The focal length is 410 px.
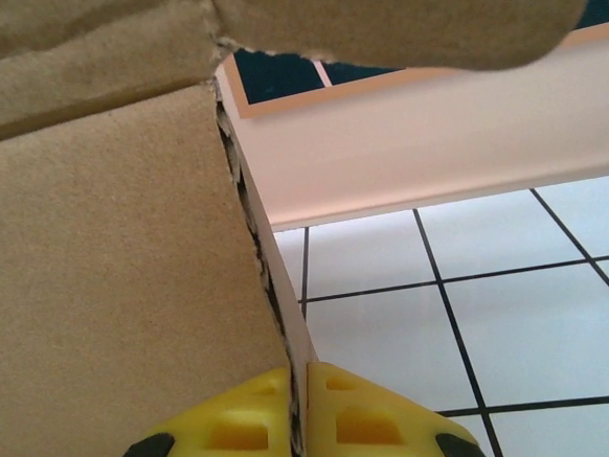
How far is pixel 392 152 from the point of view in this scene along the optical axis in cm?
38.8

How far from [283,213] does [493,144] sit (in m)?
0.207

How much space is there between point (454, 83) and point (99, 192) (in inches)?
13.30

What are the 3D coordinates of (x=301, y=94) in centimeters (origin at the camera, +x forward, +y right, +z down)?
(36.4, -0.2, -11.7)

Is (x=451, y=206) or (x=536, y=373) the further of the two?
(x=451, y=206)

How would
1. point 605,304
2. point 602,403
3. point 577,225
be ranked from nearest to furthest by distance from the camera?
point 602,403 < point 605,304 < point 577,225

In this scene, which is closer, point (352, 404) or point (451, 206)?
point (352, 404)

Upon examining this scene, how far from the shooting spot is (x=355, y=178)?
0.403 m

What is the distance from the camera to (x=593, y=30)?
330mm

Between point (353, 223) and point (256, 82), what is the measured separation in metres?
0.151

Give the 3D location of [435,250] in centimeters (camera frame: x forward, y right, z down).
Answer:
(32.7, 10.3, 1.7)

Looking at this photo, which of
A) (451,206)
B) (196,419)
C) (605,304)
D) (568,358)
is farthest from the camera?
(451,206)

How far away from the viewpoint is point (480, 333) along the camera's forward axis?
25.5cm

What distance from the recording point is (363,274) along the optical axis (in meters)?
0.323

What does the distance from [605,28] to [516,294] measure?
0.227m

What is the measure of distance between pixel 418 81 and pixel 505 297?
192mm

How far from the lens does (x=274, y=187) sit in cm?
41.4

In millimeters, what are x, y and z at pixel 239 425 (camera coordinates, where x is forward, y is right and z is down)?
(69, -11, 33)

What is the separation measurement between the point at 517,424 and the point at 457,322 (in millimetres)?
71

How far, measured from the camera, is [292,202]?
41.8cm

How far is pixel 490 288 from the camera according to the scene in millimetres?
282

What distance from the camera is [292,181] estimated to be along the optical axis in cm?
40.8
